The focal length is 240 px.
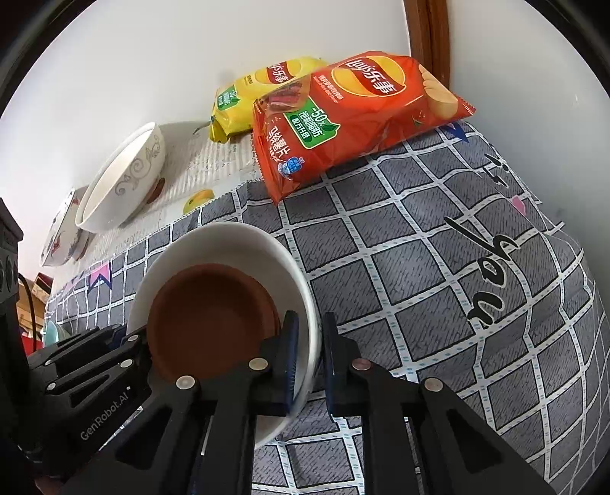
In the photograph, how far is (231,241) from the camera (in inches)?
5.02

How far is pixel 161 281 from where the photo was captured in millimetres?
128

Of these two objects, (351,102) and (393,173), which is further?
(393,173)

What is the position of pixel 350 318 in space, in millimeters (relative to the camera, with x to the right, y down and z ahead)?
(24, 35, 135)

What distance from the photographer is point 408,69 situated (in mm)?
141

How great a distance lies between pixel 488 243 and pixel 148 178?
0.357 m

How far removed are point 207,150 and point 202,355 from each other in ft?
0.886

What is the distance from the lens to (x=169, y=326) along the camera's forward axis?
11.0cm

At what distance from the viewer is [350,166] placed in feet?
0.623

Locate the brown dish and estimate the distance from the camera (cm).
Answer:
(210, 316), 11.9 cm

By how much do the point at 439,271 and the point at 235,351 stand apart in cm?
12.6

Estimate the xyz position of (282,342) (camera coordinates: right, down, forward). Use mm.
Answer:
(-11, 33, 90)

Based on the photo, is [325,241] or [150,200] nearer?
[325,241]

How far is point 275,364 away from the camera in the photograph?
0.260 feet

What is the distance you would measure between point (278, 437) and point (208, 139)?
0.358 m

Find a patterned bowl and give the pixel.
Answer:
(61, 232)

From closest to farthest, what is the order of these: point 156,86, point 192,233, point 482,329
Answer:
1. point 482,329
2. point 192,233
3. point 156,86

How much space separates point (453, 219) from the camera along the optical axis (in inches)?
5.65

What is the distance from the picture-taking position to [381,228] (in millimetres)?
156
